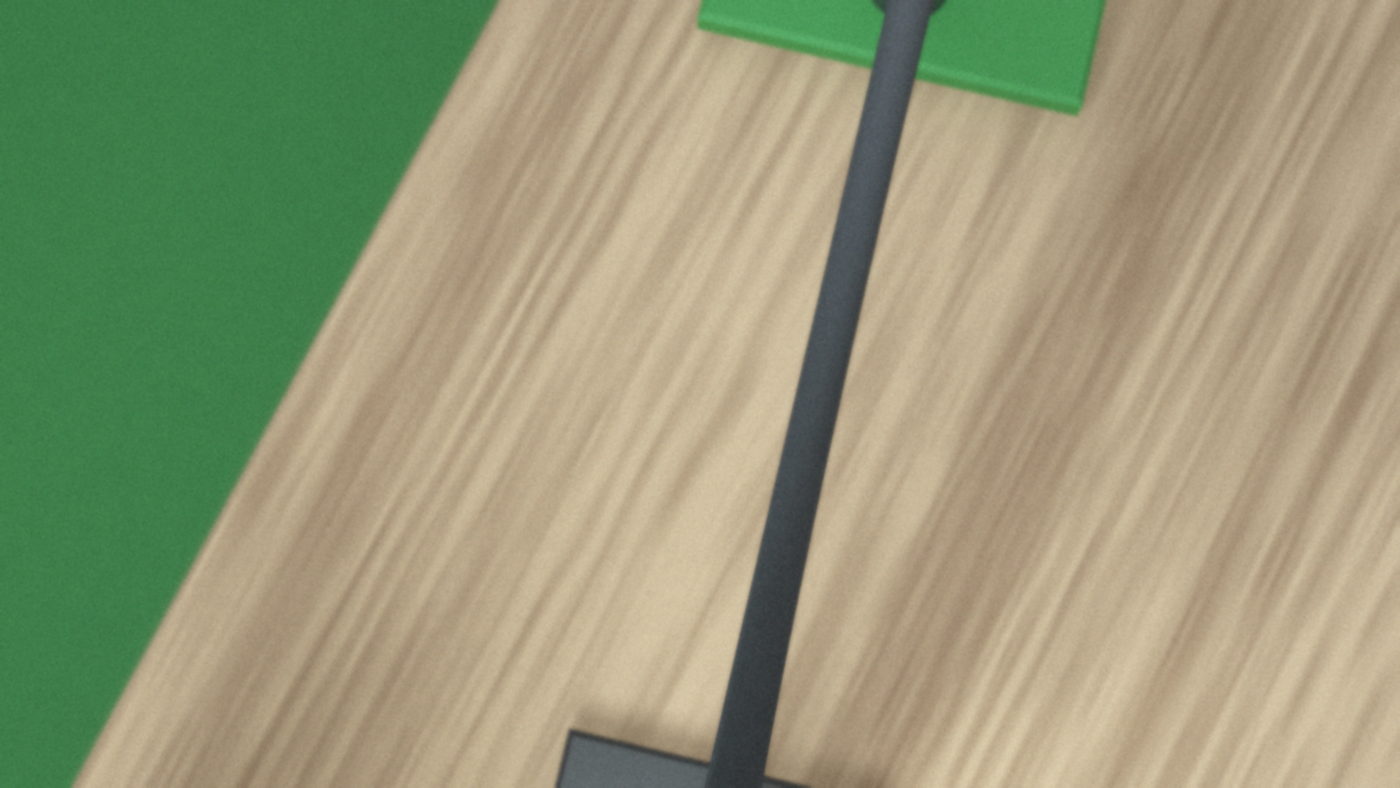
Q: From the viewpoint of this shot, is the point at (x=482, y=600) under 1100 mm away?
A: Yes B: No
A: A
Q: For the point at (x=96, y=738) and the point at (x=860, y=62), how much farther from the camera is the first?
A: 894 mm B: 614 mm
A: A
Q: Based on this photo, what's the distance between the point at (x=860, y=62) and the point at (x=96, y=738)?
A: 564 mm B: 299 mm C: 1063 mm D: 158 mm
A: C
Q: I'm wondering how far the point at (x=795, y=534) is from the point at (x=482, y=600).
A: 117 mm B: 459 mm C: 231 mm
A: C
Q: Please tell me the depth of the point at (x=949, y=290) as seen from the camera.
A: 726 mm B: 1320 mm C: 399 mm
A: A
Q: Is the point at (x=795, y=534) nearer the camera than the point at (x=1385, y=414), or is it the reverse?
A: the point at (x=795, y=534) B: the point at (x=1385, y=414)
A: A
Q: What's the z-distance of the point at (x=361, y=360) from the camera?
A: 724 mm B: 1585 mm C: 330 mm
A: A
